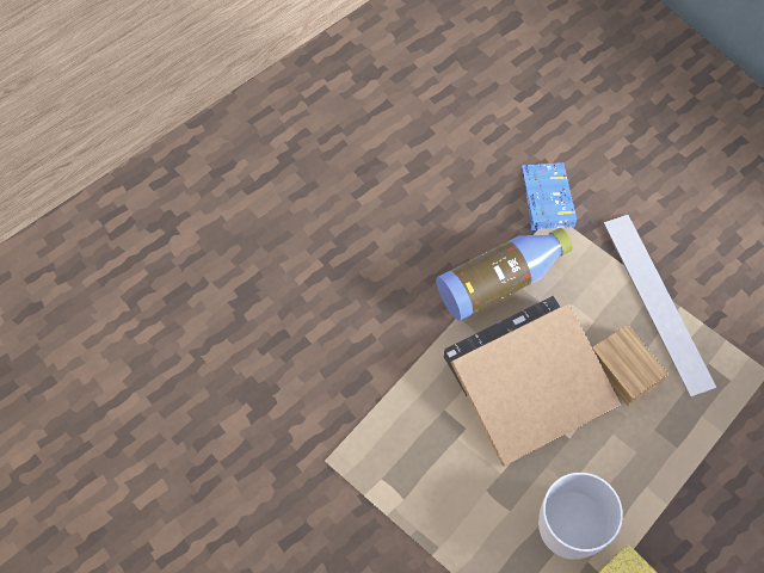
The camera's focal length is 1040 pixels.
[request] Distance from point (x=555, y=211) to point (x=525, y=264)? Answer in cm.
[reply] ~10.2 cm
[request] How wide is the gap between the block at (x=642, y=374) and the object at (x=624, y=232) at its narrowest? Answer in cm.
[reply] ~1.9 cm
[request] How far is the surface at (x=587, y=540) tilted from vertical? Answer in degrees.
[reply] ~90°
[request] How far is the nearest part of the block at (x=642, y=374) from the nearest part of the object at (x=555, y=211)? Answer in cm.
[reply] ~14.1 cm
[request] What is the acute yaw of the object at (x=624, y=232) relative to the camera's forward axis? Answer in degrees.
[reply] ~18°
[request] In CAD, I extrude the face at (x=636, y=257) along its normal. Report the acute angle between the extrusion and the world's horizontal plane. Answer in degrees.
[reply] ~90°
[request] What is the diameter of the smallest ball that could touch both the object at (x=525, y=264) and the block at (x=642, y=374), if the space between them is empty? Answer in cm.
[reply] ~9.7 cm
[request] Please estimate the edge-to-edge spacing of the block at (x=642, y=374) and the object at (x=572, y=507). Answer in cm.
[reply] ~10.9 cm
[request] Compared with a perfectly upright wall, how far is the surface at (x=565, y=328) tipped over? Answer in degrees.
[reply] ~74°
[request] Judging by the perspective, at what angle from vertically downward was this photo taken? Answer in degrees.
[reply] ~24°
